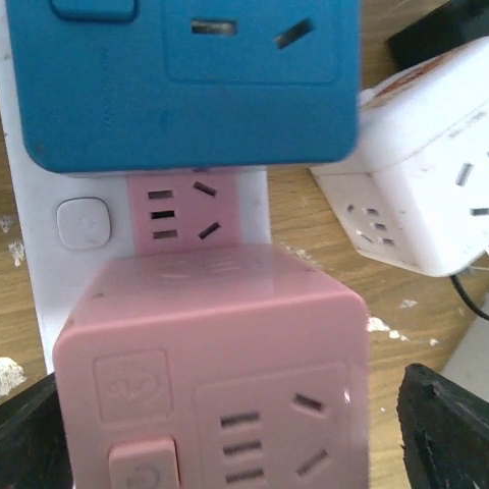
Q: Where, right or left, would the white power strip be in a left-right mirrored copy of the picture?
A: right
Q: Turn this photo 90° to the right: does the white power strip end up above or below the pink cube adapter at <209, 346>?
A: above
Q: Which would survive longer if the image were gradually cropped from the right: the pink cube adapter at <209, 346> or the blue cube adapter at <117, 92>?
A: the blue cube adapter
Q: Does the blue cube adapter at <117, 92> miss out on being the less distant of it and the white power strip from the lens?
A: no
